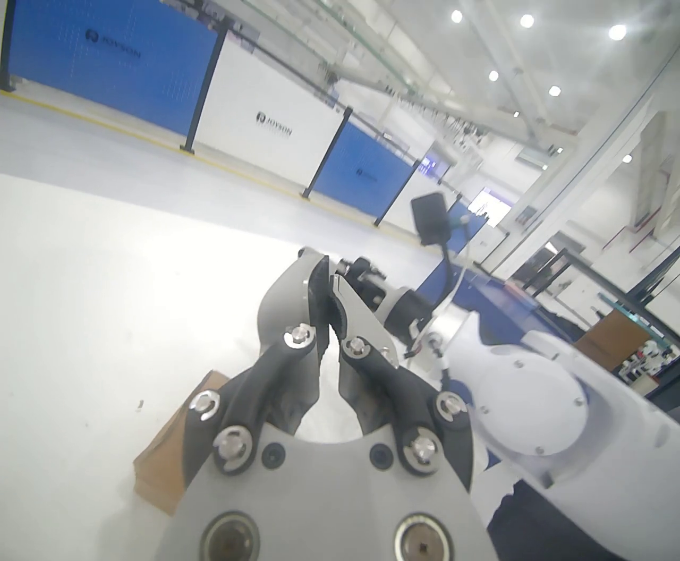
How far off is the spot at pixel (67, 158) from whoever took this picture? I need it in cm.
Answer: 154.1 cm
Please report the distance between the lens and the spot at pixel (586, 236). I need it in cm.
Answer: 588.3 cm
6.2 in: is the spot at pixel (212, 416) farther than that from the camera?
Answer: No
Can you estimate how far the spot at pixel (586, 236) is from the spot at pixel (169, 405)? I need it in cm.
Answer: 865.8 cm
